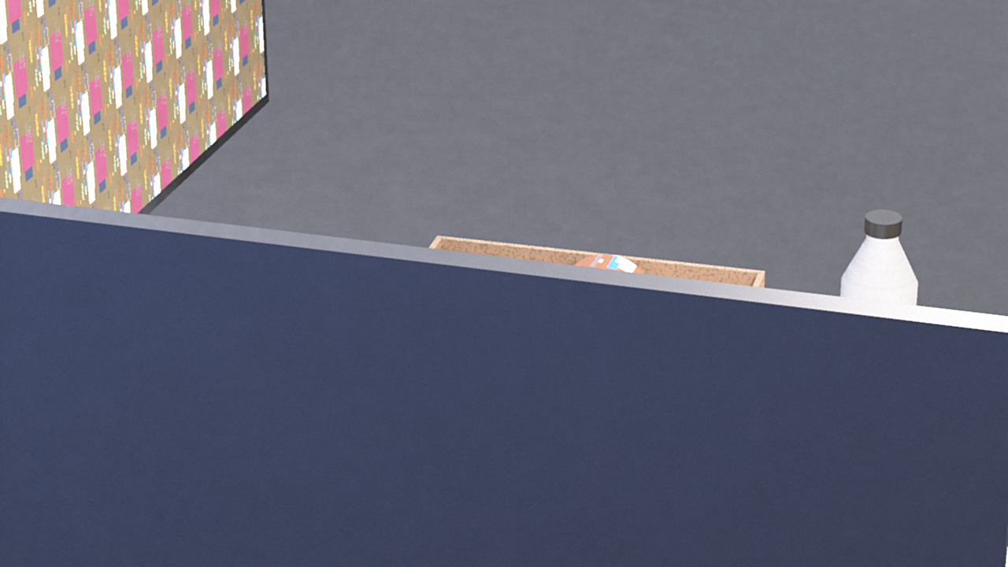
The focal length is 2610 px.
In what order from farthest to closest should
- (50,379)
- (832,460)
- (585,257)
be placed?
(585,257)
(50,379)
(832,460)

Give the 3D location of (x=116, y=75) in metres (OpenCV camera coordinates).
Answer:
(-0.325, -0.174, 2.188)

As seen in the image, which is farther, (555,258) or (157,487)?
(555,258)

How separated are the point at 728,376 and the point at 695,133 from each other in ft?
12.122

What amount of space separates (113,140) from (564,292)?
74.6 cm

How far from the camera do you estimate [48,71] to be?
206.7 centimetres

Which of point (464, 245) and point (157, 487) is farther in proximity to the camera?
point (464, 245)

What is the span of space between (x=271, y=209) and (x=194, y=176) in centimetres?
22.1

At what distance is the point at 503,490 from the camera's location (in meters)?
1.633

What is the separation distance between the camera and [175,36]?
90.32 inches

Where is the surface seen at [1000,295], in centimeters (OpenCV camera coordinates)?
(86.5, 2.1, 455.3)

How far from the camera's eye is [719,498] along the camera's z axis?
159.2 cm

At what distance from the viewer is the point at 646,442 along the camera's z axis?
1590 millimetres

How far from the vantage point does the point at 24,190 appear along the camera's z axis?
2055mm

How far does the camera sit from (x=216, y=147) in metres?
2.419

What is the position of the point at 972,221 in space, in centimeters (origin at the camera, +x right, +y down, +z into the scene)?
(86.7, -11.4, 483.5)

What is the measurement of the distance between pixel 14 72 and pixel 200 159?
389 millimetres

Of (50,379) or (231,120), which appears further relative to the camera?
(231,120)

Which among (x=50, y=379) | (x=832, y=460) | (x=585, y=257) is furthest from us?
(x=585, y=257)

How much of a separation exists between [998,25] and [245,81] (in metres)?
3.598

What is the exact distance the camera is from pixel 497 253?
92.69 inches

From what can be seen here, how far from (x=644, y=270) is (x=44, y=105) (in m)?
0.566

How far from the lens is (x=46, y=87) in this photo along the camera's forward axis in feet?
6.782
